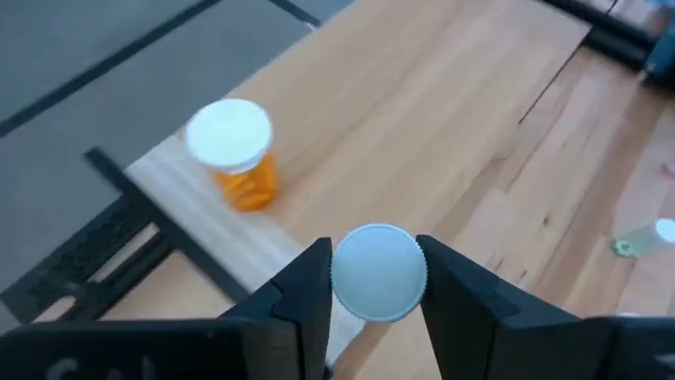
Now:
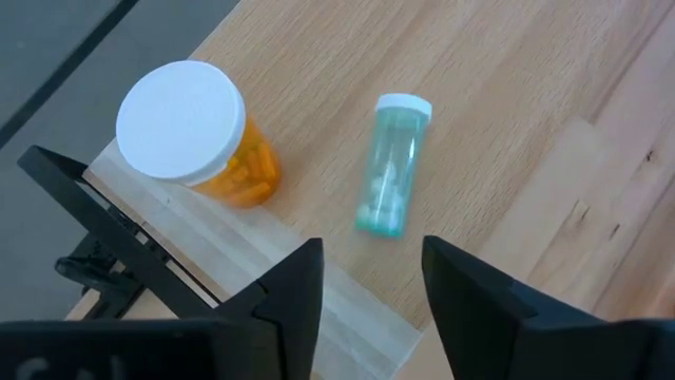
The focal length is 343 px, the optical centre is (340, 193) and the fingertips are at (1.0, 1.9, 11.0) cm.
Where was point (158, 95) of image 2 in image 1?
[220, 116]
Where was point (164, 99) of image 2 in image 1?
[223, 119]
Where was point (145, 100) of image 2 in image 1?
[210, 118]
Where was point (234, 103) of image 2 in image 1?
[266, 128]
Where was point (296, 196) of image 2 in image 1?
[289, 207]
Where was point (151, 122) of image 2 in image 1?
[213, 131]
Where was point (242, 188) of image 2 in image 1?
[250, 194]
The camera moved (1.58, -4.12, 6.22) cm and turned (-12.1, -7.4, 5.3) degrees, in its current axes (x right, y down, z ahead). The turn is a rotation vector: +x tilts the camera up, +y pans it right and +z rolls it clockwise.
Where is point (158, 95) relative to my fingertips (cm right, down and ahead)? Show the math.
Same point in image 1: (220, 116)
Lens distortion: small
Corrected for the turn = (220, 116) rotated by (12.1, 7.4, -5.3) degrees = (251, 50)
Shift in x = 251 − 158 = 93 px
Pixels from centre = 251 − 340 = -89 px
Depth = (focal length × move right − pixels from centre × move ahead) ÷ shift = (343 × 1.58 − (-89) × 6.22) ÷ 93 = (541.94 − (-553.58)) ÷ 93 = 1095.52 ÷ 93 = 11.8 cm
Right of the camera = (x − centre x) × depth ÷ focal length = (158 − 340) × 11.8 ÷ 343 = -6.3 cm
Down from the camera = (y − centre y) × depth ÷ focal length = (95 − 193) × 11.8 ÷ 343 = -3.4 cm
From the fingertips = (right, down, depth) − fingertips = (-6.3, -3.4, 11.8) − (1.0, 1.9, 11.0) = (-7.3, -5.3, 0.8) cm
If I closed now, would that point be between the fingertips? no
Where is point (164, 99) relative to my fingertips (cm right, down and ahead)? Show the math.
Same point in image 1: (223, 119)
Lens distortion: small
Corrected for the turn = (223, 119) rotated by (12.1, 7.4, -5.3) degrees = (255, 53)
Shift in x = 255 − 164 = 91 px
Pixels from centre = 255 − 340 = -85 px
Depth = (focal length × move right − pixels from centre × move ahead) ÷ shift = (343 × 1.58 − (-85) × 6.22) ÷ 91 = (541.94 − (-528.7)) ÷ 91 = 1070.64 ÷ 91 = 11.8 cm
Right of the camera ≈ -6.2 cm
Down from the camera ≈ -3.3 cm
From the fingertips = (right, down, depth) − fingertips = (-6.2, -3.3, 11.8) − (1.0, 1.9, 11.0) = (-7.2, -5.2, 0.8) cm
If I closed now, would that point be between the fingertips? no
